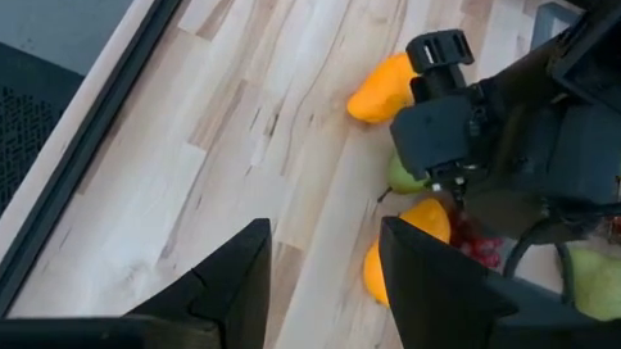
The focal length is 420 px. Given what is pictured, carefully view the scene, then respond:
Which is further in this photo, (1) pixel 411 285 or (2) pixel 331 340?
(2) pixel 331 340

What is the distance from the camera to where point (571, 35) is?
0.226 m

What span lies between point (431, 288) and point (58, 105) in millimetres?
715

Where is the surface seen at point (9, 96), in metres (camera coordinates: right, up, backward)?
(-0.475, 0.122, -0.621)

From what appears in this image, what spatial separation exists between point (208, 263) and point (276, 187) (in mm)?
349

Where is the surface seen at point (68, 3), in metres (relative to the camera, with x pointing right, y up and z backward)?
(-0.764, 0.541, -1.249)

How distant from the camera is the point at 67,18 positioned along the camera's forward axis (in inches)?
48.62

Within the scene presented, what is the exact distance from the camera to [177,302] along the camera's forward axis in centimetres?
6.2

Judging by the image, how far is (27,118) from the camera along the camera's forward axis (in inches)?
24.45

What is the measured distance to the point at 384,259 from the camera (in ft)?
0.345

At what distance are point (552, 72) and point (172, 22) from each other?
37.0cm

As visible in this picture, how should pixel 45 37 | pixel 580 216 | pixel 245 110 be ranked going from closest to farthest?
pixel 580 216 < pixel 245 110 < pixel 45 37

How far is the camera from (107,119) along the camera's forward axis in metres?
0.382

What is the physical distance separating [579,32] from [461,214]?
24.4 centimetres

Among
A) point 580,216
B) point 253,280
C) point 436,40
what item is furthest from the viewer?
point 436,40

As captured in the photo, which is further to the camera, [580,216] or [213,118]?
[213,118]

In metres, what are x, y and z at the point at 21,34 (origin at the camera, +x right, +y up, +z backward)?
(-0.875, 0.424, -1.188)

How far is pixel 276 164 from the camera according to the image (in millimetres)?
432

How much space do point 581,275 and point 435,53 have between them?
29.5 centimetres

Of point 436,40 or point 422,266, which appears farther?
point 436,40

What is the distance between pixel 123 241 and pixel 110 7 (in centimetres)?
118.4

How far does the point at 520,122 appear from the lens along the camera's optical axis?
24.6 centimetres

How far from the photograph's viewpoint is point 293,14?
1.584ft
